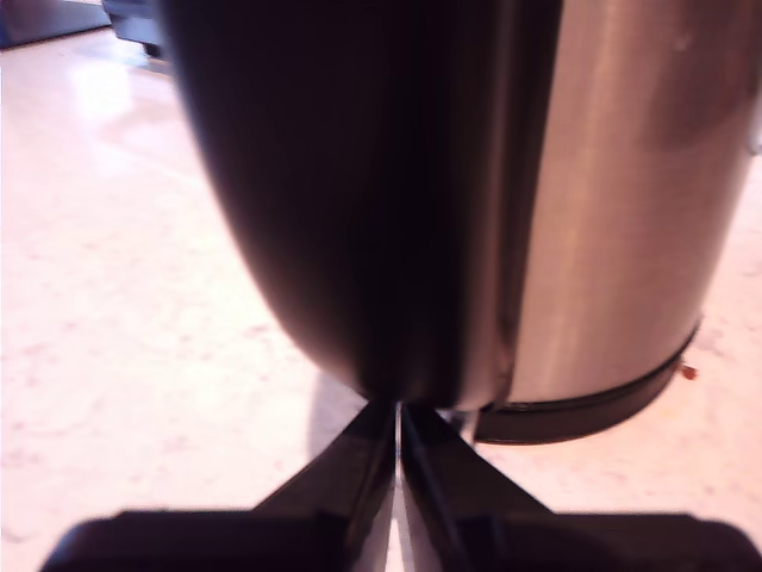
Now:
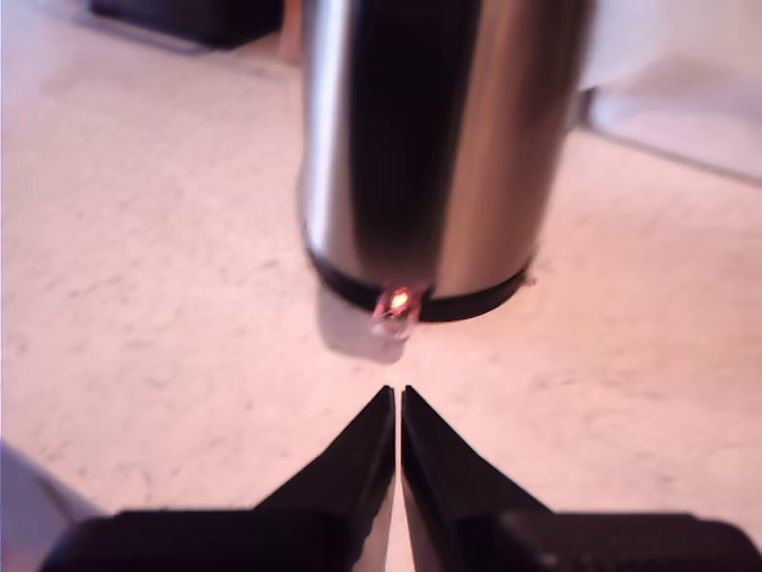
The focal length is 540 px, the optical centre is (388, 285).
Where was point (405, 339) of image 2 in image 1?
hidden
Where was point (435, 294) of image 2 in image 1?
[510, 399]
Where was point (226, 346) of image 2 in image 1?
[147, 470]
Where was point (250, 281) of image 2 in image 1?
[220, 356]
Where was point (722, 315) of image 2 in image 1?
out of view
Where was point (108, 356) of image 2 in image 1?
out of view
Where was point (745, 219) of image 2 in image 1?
out of view
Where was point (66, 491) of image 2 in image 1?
out of view
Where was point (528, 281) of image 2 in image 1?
[684, 373]
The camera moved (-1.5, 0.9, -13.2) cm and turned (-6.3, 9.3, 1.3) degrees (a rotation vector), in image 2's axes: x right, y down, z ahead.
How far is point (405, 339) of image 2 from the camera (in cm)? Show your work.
Same point in image 1: hidden, so can't triangulate
Depth by eye: about 31.1 cm
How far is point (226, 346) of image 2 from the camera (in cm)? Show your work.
Same point in image 1: (147, 470)
Lens distortion: small
Corrected for the turn = (147, 470) rotated by (6.3, -9.3, -1.3) degrees = (47, 426)
Shift in x = 47 - 226 = -179 px
Pixels from centre = 47 - 388 = -341 px
Depth = (focal length * move right - pixels from centre * move ahead) / shift = (540 * (-1.5) - (-341) * (-13.2)) / (-179) = (-810 - 4501.2) / (-179) = -5311.2 / (-179) = 29.7 cm
